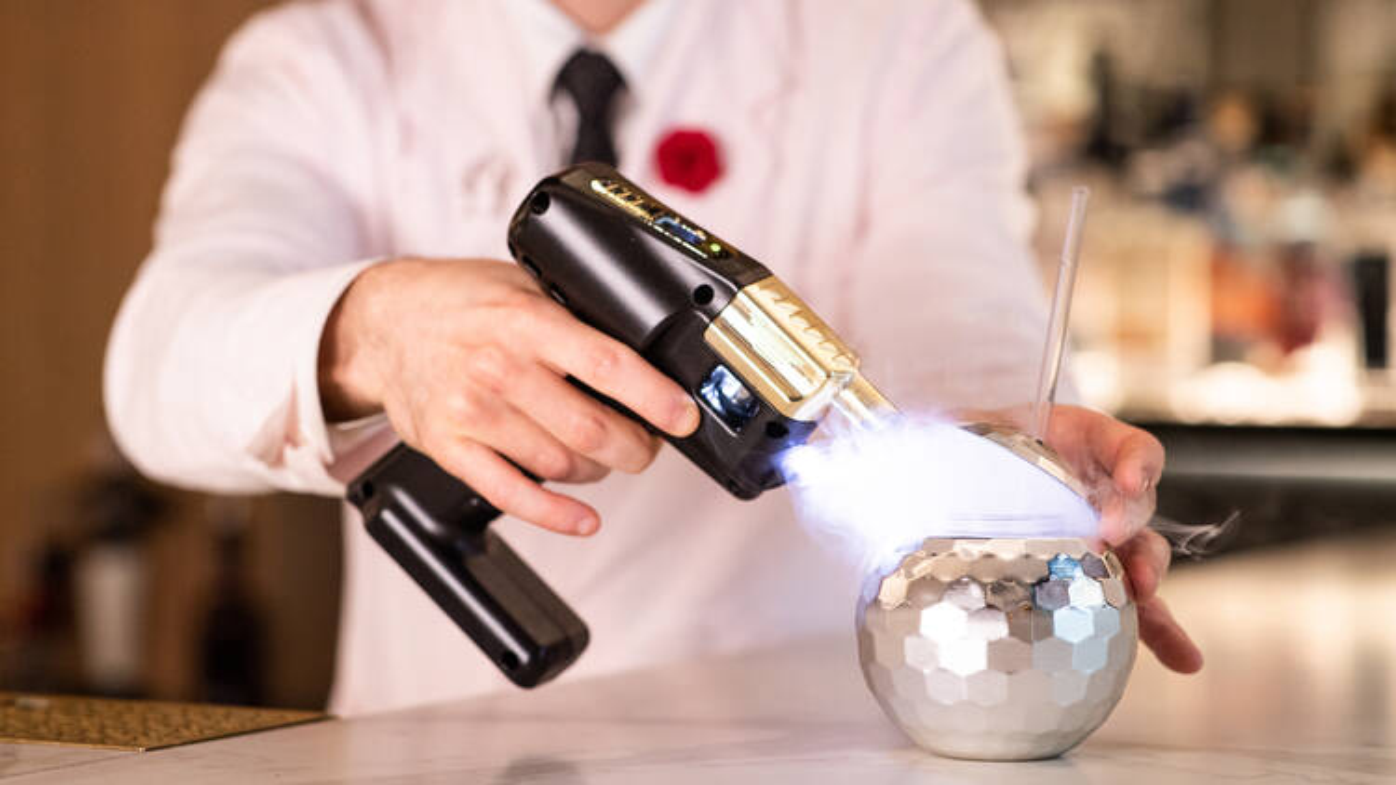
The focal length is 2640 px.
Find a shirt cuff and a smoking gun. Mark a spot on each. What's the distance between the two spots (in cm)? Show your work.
Shirt cuff: pixel (304, 408), depth ≈ 102.4 cm
Smoking gun: pixel (672, 332), depth ≈ 86.3 cm
Offset in the image plane ≈ 14.7 cm
Depth offset = 102.4 - 86.3 = 16.1 cm
Distance = √(offset in the image plane² + depth offset²) = √(14.7² + 16.1²) = 21.8 cm
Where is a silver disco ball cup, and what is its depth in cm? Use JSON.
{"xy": [1000, 646], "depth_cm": 81.4}
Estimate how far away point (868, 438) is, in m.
0.831
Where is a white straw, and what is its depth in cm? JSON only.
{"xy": [1060, 315], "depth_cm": 85.7}
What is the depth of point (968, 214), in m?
1.272
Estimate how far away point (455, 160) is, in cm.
132.4
